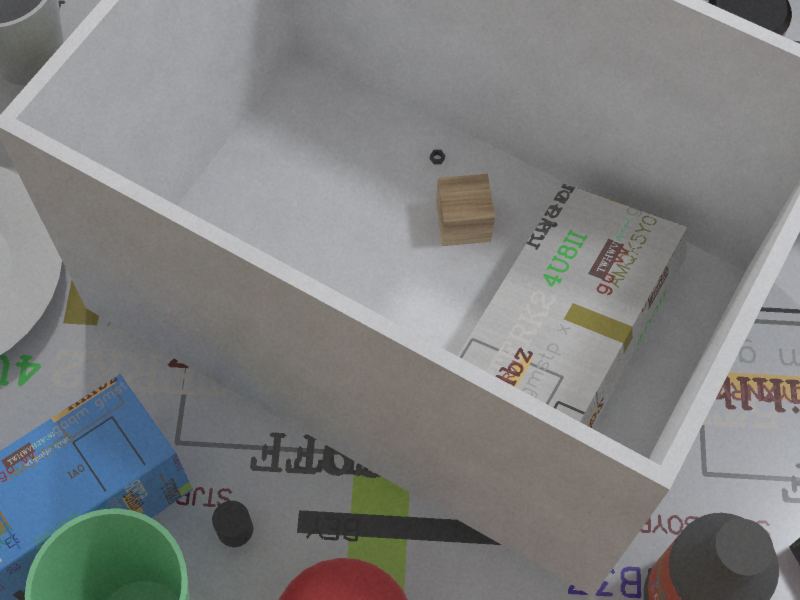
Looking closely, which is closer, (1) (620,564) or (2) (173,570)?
(2) (173,570)

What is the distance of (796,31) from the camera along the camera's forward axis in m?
0.93

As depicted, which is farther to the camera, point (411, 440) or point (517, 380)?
point (517, 380)

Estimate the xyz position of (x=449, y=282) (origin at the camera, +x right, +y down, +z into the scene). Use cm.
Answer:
(3.4, -1.2, 83.1)

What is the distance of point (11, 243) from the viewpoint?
0.84 meters

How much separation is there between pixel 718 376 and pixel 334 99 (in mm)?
422

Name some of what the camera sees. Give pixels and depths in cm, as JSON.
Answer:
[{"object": "box", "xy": [578, 302], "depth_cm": 77.5}, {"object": "cylinder", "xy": [232, 523], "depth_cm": 73.5}]

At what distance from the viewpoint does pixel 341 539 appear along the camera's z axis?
0.76m

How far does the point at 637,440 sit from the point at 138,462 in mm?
313

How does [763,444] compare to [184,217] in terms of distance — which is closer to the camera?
[184,217]

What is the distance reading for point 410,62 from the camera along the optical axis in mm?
848

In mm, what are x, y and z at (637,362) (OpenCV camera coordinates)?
(157, 41, 807)

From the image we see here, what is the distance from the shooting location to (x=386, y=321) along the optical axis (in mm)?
579

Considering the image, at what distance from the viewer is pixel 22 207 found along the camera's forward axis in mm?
841

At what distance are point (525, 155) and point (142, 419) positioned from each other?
333mm

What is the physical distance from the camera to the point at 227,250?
1.950ft

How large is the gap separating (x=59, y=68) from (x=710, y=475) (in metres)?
0.46

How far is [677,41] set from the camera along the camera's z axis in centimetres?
68.9
